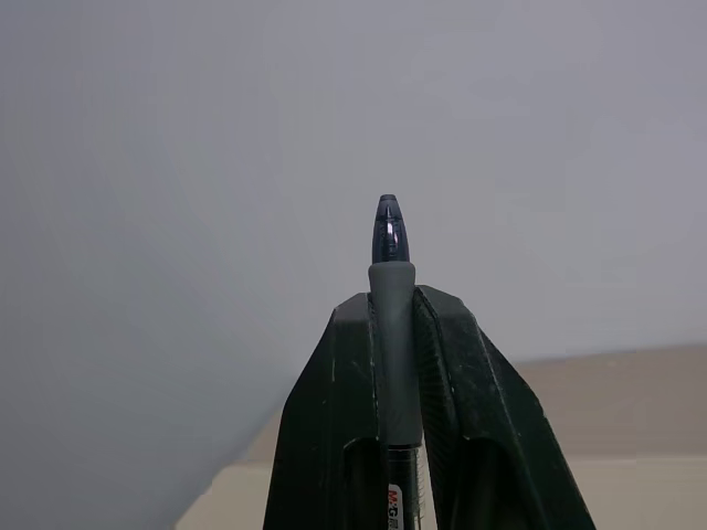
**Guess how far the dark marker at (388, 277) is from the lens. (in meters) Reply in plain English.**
From where the picture was taken, the dark marker at (388, 277) is about 0.097 meters away.

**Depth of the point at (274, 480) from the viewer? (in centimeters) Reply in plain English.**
In camera coordinates, the point at (274, 480) has a depth of 5.7 centimeters.

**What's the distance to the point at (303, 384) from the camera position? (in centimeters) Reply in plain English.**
The estimated depth of the point at (303, 384) from the camera is 6.6 centimeters.

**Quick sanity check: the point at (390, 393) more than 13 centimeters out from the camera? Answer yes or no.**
No.

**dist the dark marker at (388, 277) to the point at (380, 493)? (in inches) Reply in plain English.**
The distance separating the dark marker at (388, 277) and the point at (380, 493) is roughly 1.8 inches.

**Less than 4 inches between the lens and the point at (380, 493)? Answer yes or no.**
Yes.

